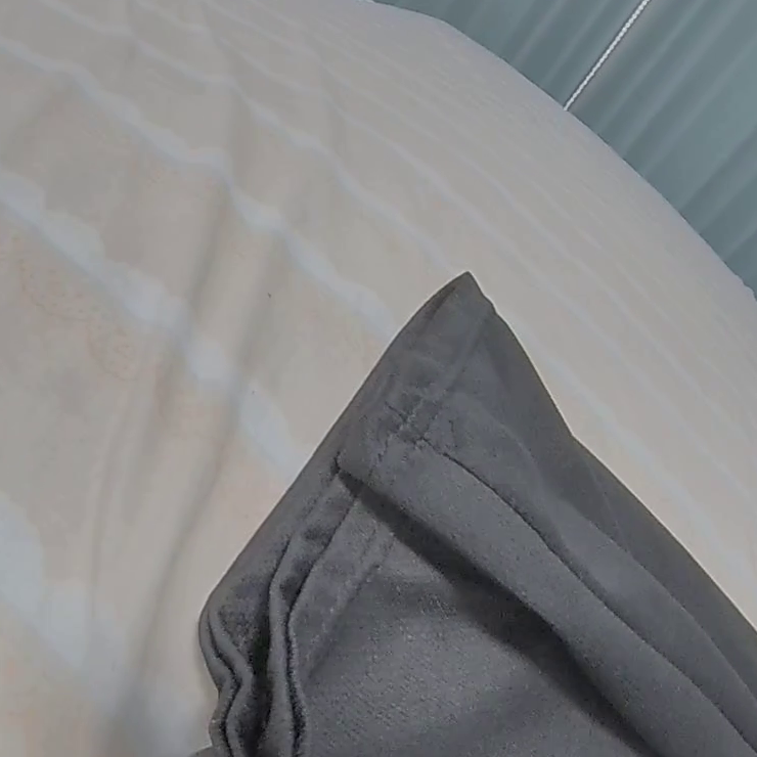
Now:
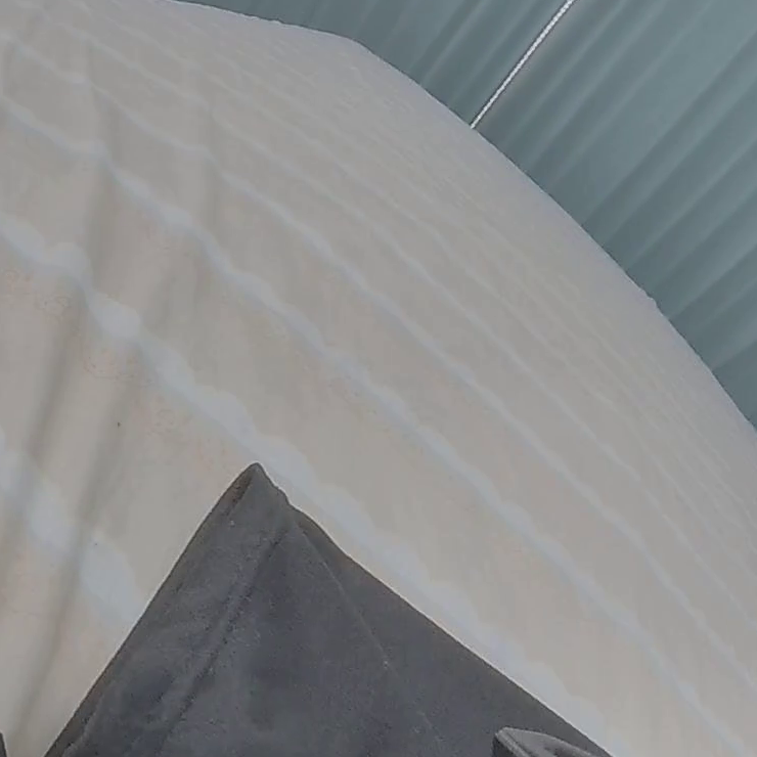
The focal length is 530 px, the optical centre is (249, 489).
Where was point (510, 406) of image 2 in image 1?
[623, 349]
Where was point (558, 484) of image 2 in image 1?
[671, 426]
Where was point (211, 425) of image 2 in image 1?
[352, 310]
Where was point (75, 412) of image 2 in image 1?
[228, 281]
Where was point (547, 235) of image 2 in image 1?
[645, 211]
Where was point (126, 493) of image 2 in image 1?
[279, 353]
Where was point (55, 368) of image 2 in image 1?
[208, 243]
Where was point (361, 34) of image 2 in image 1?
[450, 17]
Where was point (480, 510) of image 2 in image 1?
[602, 432]
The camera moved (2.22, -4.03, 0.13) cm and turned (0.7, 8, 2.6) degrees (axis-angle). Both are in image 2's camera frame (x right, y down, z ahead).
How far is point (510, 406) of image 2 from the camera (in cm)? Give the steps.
Same point in image 1: (623, 349)
Lens distortion: too large to triangulate
Depth ≈ 30.3 cm
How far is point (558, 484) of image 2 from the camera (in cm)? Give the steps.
Same point in image 1: (671, 426)
Lens distortion: too large to triangulate
Depth ≈ 28.6 cm
